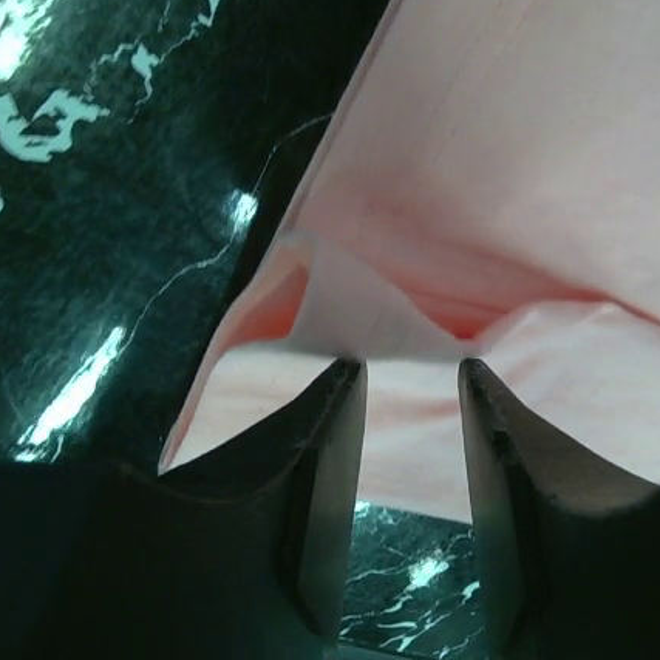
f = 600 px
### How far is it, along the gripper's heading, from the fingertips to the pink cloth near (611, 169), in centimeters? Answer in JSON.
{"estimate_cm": 4.5}

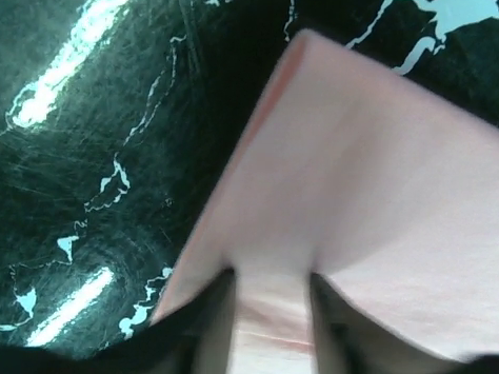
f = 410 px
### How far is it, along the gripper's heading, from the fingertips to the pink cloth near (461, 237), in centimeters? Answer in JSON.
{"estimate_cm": 1.2}

